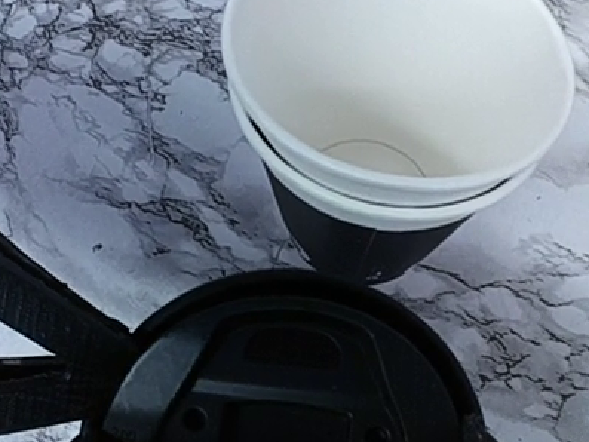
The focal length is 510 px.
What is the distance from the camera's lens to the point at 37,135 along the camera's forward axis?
0.257 m

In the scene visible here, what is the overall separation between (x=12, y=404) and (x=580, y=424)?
0.728ft

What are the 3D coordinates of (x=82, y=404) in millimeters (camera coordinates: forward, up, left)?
(94, -38, 43)

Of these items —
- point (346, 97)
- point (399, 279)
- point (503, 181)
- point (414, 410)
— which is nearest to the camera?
point (414, 410)

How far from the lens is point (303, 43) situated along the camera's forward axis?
0.154 metres

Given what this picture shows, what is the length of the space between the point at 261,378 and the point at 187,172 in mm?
171

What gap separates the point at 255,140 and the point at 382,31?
6.8 centimetres

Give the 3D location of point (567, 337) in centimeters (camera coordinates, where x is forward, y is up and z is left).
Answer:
(21.1, -5.5, -12.7)

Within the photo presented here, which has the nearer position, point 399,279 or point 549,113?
point 549,113

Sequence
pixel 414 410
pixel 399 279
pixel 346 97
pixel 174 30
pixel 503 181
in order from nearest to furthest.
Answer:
pixel 414 410 → pixel 503 181 → pixel 346 97 → pixel 399 279 → pixel 174 30

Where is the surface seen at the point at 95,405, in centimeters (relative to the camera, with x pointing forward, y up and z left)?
(9.4, -3.8, 4.0)

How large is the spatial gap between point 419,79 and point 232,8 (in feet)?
0.265

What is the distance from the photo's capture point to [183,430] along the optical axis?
0.087 m

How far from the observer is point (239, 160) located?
0.812 feet

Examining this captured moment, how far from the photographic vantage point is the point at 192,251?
0.231 metres

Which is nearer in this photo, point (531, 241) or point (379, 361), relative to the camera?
point (379, 361)

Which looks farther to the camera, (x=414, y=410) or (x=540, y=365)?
(x=540, y=365)

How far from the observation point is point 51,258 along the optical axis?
9.05 inches

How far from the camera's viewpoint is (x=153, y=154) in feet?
0.822

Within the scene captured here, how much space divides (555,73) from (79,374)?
0.131 m

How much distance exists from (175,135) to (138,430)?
0.621ft

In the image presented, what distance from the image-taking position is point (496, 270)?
224mm

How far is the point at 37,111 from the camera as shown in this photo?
0.263m
